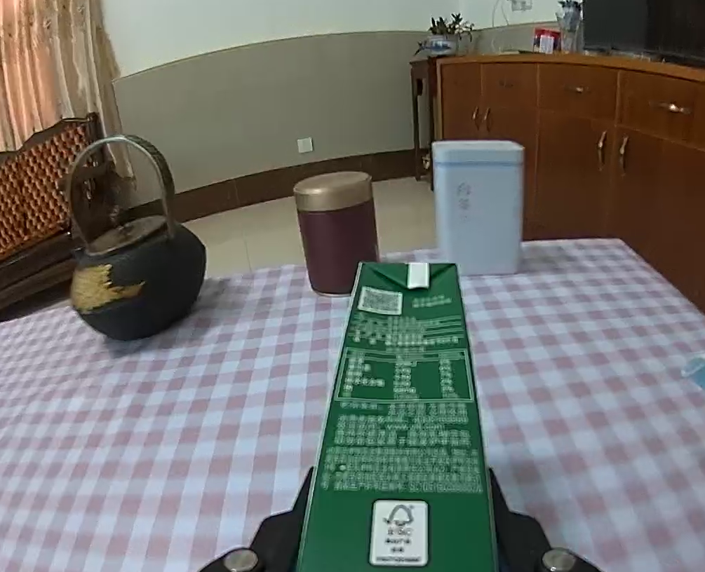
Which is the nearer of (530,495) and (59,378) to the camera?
(530,495)

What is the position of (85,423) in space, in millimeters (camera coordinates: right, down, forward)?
(-218, 97, 284)

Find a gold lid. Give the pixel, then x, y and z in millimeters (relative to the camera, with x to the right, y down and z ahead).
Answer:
(334, 193), at (-16, -81, 369)

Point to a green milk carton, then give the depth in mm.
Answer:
(404, 384), 109 mm

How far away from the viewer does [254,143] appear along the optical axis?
2.42 m

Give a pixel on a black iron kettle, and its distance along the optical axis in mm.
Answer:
(137, 286), 345 mm

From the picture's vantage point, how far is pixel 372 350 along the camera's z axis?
123mm

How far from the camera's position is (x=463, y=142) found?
386 millimetres

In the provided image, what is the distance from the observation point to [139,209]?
2.37m

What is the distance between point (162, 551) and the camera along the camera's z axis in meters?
0.18

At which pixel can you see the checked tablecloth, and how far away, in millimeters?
[60, 454], 255 millimeters

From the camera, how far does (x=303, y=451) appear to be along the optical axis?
237 millimetres

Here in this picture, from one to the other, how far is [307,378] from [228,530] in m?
0.13

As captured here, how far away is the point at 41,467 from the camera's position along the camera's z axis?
0.24m

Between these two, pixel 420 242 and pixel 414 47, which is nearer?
pixel 420 242

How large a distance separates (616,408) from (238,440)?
244 mm

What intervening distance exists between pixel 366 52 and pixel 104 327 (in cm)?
246.1

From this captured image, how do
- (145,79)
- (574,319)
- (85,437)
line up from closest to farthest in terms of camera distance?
(85,437), (574,319), (145,79)

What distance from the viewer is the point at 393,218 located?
203.8 cm

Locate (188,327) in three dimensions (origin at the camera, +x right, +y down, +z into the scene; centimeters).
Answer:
(-15.7, 3.5, 38.9)

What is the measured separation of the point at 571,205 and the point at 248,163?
182.8cm

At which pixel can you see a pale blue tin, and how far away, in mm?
(479, 216), 382 mm
